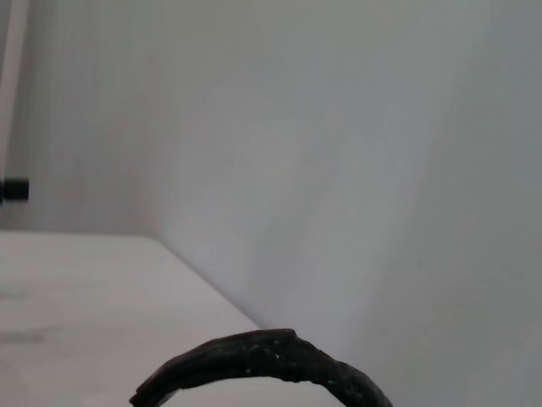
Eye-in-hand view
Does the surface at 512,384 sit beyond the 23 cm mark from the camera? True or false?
True
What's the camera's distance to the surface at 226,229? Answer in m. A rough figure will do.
About 0.64 m
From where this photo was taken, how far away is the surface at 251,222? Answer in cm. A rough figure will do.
About 61 cm
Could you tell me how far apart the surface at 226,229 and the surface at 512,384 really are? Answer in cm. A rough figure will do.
About 37 cm
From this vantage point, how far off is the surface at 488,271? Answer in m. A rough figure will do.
About 0.41 m
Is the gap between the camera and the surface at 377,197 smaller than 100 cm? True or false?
True
